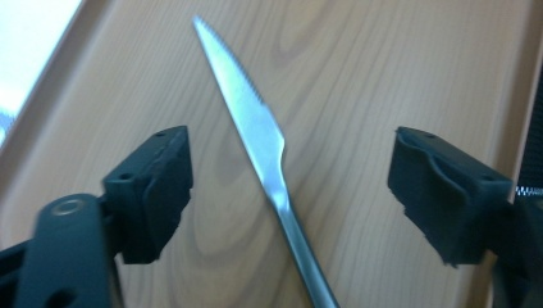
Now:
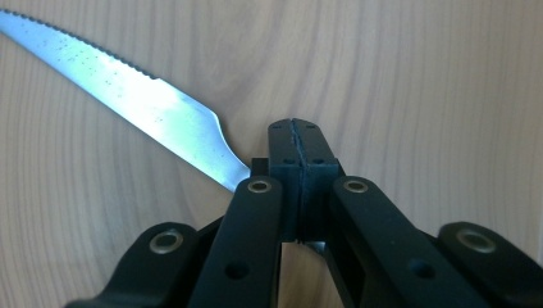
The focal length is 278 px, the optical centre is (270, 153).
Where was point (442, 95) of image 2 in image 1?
[391, 198]
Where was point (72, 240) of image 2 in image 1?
hidden
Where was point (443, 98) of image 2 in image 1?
[391, 200]
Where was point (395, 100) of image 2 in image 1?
[356, 193]
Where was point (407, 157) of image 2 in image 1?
[357, 236]
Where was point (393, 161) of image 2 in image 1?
[346, 235]
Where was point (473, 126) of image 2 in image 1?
[409, 227]
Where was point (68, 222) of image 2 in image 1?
hidden
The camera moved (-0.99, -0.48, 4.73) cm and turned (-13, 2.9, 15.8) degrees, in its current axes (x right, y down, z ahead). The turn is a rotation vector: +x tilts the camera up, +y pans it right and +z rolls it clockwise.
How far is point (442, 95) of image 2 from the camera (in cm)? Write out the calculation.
Same point in image 1: (391, 198)
Lens distortion: small
Without the rotation = (391, 198) rotated by (13, -2.9, -15.8) degrees = (374, 103)
Disparity in x = 374 - 442 = -68 px
Pixels from centre = 374 - 270 = 104 px
Depth = (focal length * move right - pixels from centre * move ahead) / disparity = (278 * (-0.99) - 104 * 4.73) / (-68) = (-275.22 - 491.92) / (-68) = -767.14 / (-68) = 11.3 cm
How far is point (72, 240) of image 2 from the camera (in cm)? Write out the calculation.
Same point in image 1: hidden, so can't triangulate
Depth by eye ≈ 10.7 cm
